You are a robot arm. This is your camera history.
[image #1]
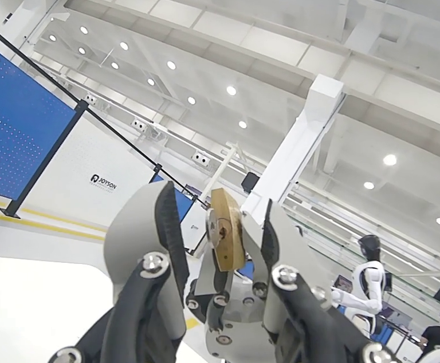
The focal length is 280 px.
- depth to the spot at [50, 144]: 2.3 m
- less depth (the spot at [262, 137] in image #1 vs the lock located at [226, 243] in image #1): The lock located at [226, 243] in image #1
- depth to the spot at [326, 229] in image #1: 7.0 m
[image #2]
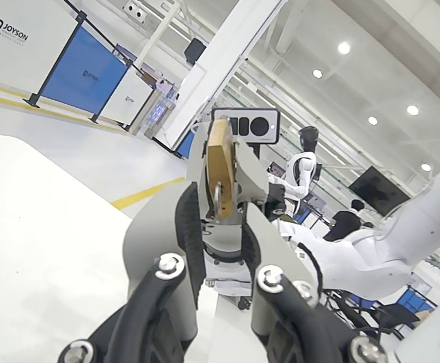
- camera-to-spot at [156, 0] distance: 7.0 m
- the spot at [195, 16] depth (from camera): 7.1 m
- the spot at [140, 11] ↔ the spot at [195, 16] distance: 1.3 m
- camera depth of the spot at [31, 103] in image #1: 2.0 m
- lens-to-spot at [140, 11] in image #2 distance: 6.8 m
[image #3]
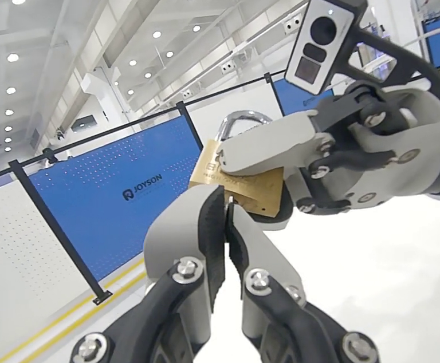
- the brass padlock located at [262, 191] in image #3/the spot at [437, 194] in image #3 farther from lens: The spot at [437, 194] in image #3
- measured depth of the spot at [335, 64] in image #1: 5.1 m
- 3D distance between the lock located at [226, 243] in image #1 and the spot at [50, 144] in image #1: 2.5 m
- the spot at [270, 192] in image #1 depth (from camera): 4.8 m
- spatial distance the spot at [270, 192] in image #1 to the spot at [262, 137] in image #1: 2.9 m
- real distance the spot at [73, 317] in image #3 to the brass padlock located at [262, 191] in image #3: 2.3 m
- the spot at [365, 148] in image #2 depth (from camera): 7.0 m
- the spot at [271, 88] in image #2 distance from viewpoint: 7.2 m
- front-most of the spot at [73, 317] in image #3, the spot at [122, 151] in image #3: The spot at [73, 317] in image #3
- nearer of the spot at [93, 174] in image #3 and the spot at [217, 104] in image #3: The spot at [93, 174] in image #3
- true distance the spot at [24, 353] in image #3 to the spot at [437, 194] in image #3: 2.3 m
